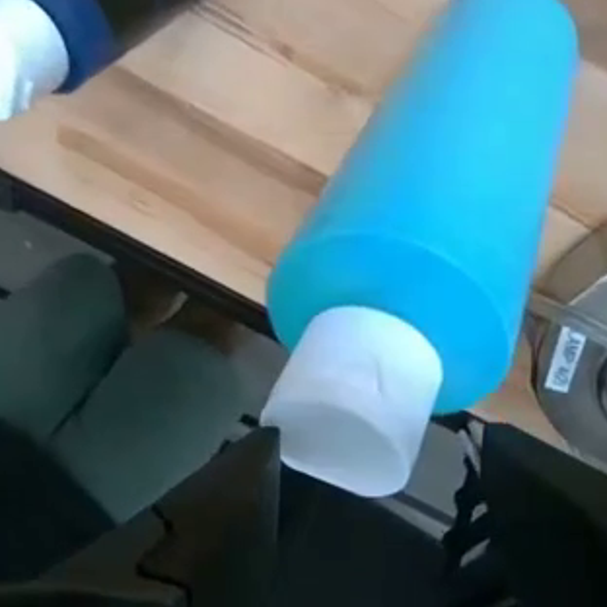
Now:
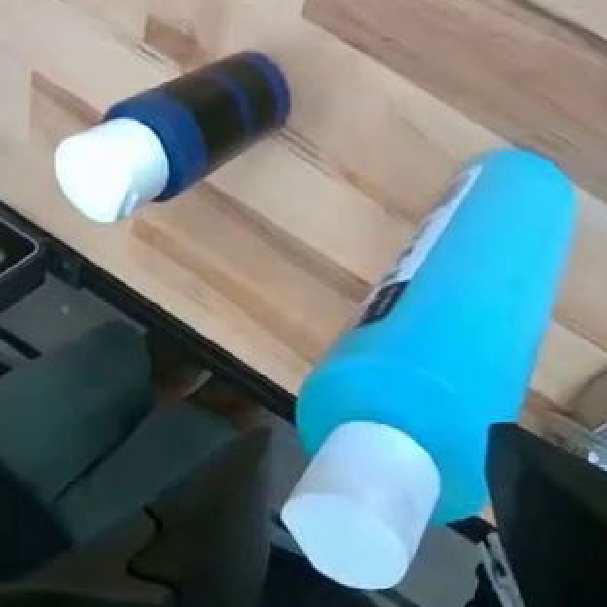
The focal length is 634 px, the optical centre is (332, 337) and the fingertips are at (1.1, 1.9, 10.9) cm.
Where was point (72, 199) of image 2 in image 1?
out of view
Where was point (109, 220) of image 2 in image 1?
[5, 117]
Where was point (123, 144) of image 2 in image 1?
[5, 22]
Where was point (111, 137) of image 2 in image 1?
out of view
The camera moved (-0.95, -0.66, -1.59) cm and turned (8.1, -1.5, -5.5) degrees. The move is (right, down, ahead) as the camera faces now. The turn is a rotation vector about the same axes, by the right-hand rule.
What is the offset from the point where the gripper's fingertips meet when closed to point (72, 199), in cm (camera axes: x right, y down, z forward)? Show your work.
Same point in image 1: out of view, so can't triangulate
Estimated depth ≈ 18.9 cm
Right of the camera = (x − centre x) × depth ÷ focal length = (72 − 332) × 18.9 ÷ 634 = -7.8 cm
Down from the camera = (y − centre y) × depth ÷ focal length = (199 − 337) × 18.9 ÷ 634 = -4.1 cm
Offset = (right, down, depth) − fingertips = (-7.8, -4.1, 18.9) − (1.1, 1.9, 10.9) = (-8.9, -6.0, 8.0) cm
Is that point where the fingertips would close? no
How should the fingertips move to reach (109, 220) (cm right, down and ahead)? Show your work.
Same point in image 1: (5, 117)
Lens distortion: small
With the camera's turn undone = (5, 117) rotated by (-8.1, 1.5, 5.5) degrees = (55, 188)
Parallax in x = 55 − 109 = -54 px
Pixels from centre = 55 − 332 = -277 px
Depth = (focal length × move right − pixels from centre × move ahead) ÷ parallax = (634 × (-0.95) − (-277) × (-1.59)) ÷ (-54) = (-602.3 − 440.43) ÷ (-54) = -1042.73 ÷ (-54) = 19.3 cm
Right of the camera = (x − centre x) × depth ÷ focal length = (109 − 332) × 19.3 ÷ 634 = -6.8 cm
Down from the camera = (y − centre y) × depth ÷ focal length = (220 − 337) × 19.3 ÷ 634 = -3.6 cm
Offset = (right, down, depth) − fingertips = (-6.8, -3.6, 19.3) − (1.1, 1.9, 10.9) = (-7.9, -5.5, 8.4) cm
Is that point where the fingertips would close? no
